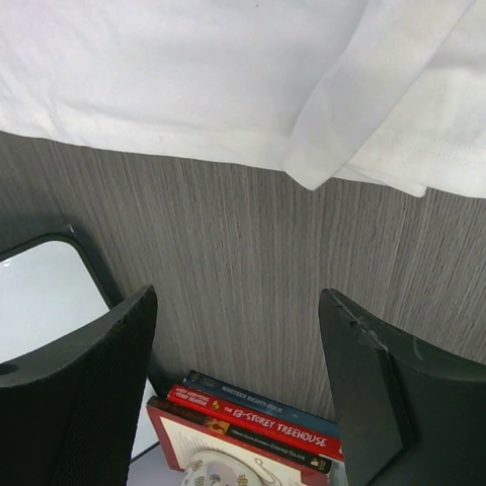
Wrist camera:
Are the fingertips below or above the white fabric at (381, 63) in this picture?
The fingertips appear below the white fabric at (381, 63) in the picture.

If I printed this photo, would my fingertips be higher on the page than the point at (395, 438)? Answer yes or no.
Yes.

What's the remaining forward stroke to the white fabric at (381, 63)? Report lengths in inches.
2.6 in more.

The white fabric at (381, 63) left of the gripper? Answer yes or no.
No.

